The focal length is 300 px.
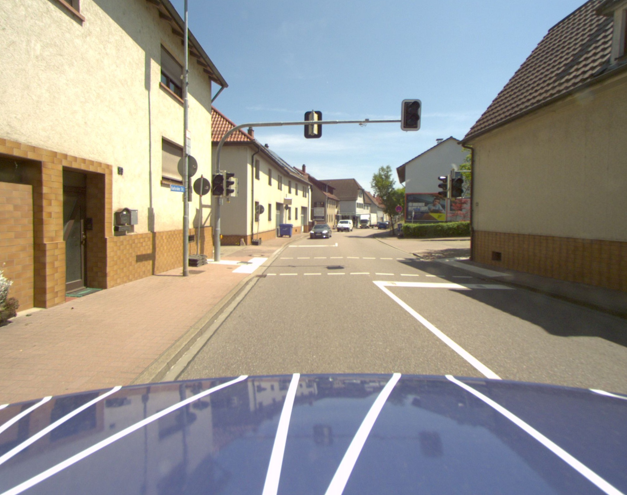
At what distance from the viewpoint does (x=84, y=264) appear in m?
5.80

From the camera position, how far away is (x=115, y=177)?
6.03m

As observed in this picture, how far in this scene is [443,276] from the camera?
923 cm

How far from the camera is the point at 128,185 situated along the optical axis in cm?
648

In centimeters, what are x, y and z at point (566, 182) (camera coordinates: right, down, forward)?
(629, -165, 769)

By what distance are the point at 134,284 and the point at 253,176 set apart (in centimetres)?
1246

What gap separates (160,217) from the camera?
789 cm

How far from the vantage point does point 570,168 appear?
7.52 meters

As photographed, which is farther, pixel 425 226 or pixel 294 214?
pixel 294 214

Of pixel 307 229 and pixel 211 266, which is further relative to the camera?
pixel 307 229

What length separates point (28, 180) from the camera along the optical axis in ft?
14.0

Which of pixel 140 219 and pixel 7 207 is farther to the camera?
pixel 140 219

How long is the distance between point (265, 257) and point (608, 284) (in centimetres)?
1128

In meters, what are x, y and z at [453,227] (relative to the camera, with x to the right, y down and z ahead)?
(10.90, -1.67, 24.03)

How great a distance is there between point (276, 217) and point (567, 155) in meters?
20.5

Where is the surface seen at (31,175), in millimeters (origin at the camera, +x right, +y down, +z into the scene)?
(-4353, -1106, 4282)

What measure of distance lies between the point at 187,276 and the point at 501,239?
995 cm

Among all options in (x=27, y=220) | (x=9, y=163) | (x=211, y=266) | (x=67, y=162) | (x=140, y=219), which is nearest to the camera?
(x=9, y=163)

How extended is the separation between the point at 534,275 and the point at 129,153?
36.7 feet

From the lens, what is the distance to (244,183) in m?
17.2

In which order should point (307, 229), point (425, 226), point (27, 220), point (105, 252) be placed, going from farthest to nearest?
1. point (307, 229)
2. point (425, 226)
3. point (105, 252)
4. point (27, 220)

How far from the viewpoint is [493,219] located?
34.3 feet

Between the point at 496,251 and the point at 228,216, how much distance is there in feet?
44.0
